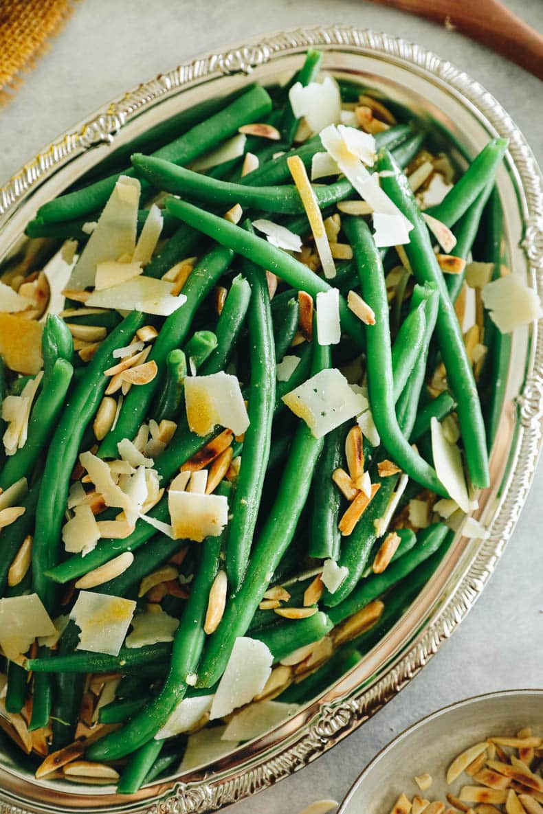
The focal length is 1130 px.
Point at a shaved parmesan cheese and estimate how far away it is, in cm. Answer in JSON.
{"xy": [111, 232], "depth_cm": 35.0}
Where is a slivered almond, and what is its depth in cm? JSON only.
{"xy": [216, 602], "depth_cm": 32.7}
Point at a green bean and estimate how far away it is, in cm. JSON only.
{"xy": [268, 544], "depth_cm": 33.1}
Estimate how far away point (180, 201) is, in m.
0.341
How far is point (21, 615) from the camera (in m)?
0.332
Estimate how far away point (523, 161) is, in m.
0.367
